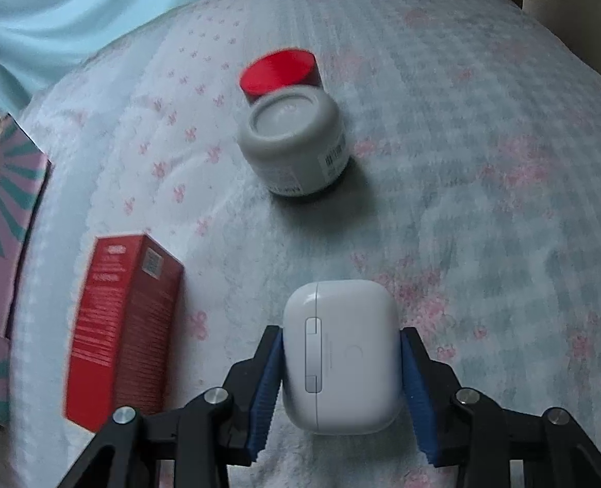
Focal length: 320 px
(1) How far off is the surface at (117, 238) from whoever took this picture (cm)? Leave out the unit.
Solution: 14.9
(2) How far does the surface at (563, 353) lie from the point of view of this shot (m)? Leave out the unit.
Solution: 0.100
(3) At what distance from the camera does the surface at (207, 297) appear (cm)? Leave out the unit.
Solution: 16.3
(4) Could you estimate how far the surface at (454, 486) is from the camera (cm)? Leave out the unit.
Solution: 9.1
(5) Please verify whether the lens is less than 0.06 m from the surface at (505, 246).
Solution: no
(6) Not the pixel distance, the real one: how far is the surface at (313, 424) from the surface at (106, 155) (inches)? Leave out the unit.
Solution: 11.4
